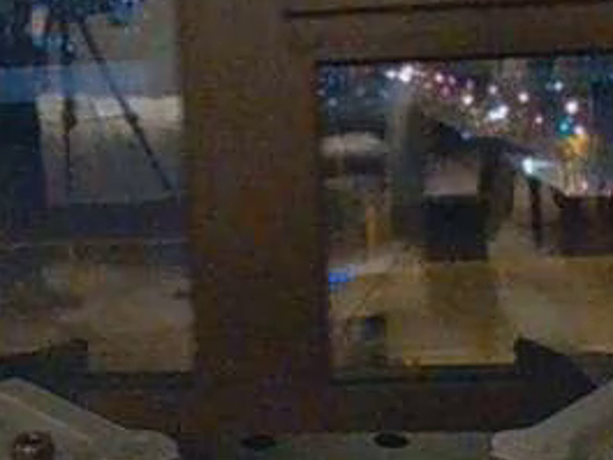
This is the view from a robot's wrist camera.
(1) Depth reading at the point at 466,285?
Solution: The point at 466,285 sits 98.9 centimetres from the camera.
(2) Depth reading at the point at 33,204?
Solution: The point at 33,204 sits 105.7 centimetres from the camera.
(3) Depth reading at the point at 549,301?
Solution: The point at 549,301 sits 102.6 centimetres from the camera.
(4) Depth reading at the point at 1,77?
Solution: The point at 1,77 sits 102.1 centimetres from the camera.
